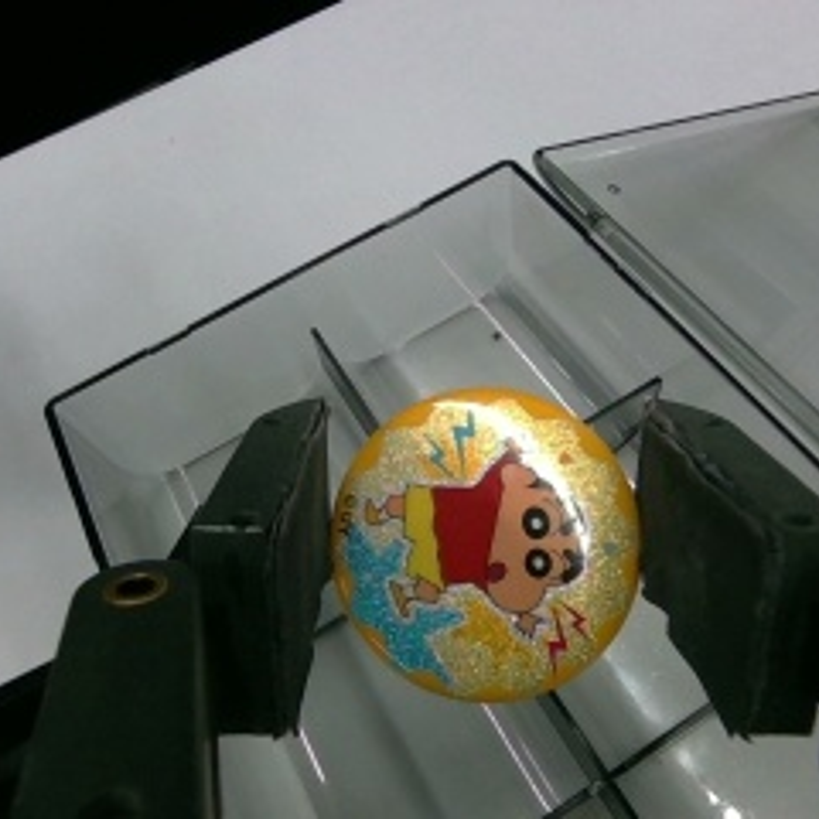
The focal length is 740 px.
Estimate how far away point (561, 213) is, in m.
0.168
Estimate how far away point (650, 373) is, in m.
0.168
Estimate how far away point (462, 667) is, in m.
0.085
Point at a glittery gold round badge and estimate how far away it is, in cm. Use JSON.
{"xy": [486, 530], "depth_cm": 8.6}
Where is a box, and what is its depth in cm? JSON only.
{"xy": [752, 261], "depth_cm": 20.7}
